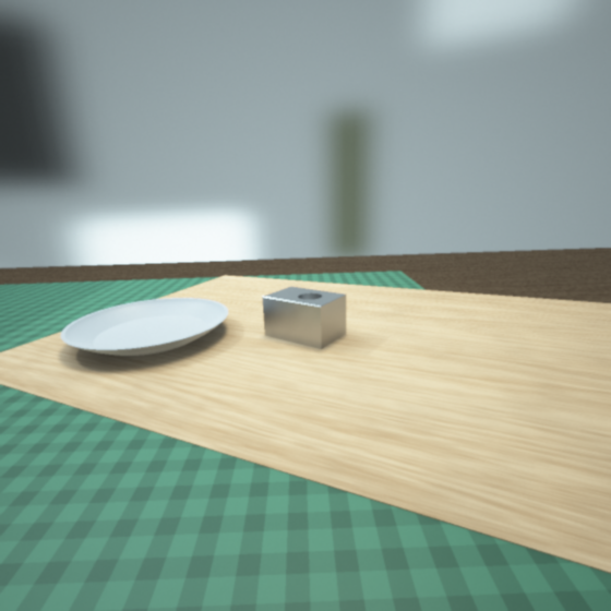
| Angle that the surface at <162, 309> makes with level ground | 32 deg |
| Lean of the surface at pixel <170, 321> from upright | 90 deg |
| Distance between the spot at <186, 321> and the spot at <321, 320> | 0.170 meters |
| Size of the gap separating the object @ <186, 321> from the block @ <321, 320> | 0.039 meters |
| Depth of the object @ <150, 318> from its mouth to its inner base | 0.015 meters |
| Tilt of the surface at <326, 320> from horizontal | 90 deg |
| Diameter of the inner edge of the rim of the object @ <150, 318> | 0.151 meters |
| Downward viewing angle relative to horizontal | 17 deg |
